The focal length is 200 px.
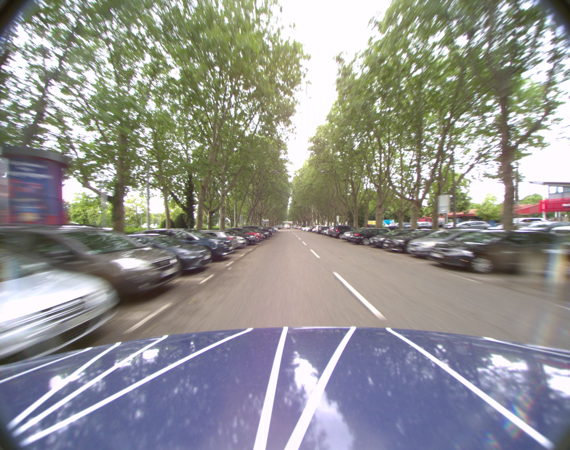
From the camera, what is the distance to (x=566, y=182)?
29348 mm

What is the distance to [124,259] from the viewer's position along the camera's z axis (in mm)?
4583

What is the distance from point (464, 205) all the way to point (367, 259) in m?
51.9

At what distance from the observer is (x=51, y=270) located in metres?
3.83

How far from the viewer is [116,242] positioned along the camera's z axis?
5.34m

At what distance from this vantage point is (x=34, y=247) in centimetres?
402

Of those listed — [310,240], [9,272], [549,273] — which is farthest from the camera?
[310,240]

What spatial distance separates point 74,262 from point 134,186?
880 inches

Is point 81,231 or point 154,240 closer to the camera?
point 81,231

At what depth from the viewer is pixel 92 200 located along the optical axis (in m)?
20.6

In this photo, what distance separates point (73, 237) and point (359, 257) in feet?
34.4

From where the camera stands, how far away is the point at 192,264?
21.5 ft

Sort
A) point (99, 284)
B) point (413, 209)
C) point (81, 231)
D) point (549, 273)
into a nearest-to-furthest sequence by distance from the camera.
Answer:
point (99, 284) → point (81, 231) → point (549, 273) → point (413, 209)

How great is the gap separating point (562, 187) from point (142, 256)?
51.3 meters

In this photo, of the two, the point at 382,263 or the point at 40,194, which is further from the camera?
the point at 382,263

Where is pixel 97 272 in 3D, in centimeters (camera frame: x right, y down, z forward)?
(-370, 89, 392)

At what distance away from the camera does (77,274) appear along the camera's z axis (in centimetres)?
390

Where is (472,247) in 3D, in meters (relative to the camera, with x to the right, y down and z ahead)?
(6.28, 0.69, 6.74)

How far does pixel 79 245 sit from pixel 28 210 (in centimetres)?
254

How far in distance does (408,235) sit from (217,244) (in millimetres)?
11137

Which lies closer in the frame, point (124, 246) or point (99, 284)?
point (99, 284)

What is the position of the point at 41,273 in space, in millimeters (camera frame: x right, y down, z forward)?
(-4748, 888, 3883)

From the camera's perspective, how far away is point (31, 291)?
9.09ft
